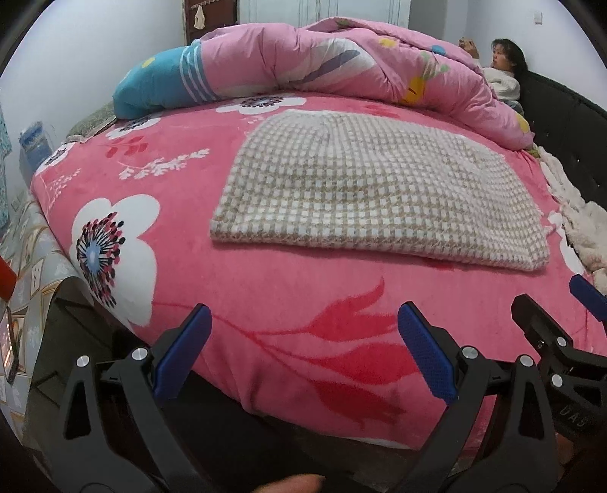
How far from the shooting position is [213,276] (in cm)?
20.2

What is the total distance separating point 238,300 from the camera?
189 millimetres

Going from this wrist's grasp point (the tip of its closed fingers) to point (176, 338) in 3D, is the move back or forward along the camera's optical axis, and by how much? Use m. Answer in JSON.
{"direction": "back", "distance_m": 0.053}

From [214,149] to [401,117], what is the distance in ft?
1.581

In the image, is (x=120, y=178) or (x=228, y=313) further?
(x=120, y=178)

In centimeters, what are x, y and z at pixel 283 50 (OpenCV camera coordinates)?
(-6.3, -55.4, 50.6)

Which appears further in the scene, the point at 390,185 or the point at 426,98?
the point at 426,98

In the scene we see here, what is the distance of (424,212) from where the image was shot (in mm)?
215

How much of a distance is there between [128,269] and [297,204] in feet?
0.674

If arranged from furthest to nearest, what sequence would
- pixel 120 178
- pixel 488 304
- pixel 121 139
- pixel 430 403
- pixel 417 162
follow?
pixel 121 139
pixel 120 178
pixel 417 162
pixel 488 304
pixel 430 403

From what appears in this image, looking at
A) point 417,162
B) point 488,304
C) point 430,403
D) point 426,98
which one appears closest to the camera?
point 430,403

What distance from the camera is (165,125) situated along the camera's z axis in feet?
1.615

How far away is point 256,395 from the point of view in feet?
0.555

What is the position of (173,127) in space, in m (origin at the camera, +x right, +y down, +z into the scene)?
(-0.334, -0.287, 0.470)

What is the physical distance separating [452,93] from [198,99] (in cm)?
81.3

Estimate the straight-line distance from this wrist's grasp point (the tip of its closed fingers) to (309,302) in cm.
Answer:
6.1

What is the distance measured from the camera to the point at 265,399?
0.551ft

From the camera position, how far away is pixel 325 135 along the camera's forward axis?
0.982 feet

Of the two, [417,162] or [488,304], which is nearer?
[488,304]

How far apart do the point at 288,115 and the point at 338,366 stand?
0.358 m

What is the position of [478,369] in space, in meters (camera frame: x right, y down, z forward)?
(0.060, 0.044, 0.055)

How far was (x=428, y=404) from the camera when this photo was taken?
13.3 centimetres

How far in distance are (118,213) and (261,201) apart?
216 mm

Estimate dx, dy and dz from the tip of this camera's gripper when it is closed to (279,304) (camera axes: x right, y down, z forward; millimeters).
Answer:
(-21, 18, 57)

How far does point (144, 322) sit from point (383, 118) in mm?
447

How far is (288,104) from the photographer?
0.556 m

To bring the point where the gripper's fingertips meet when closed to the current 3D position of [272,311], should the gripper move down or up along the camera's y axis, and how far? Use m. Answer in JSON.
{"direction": "down", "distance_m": 0.023}
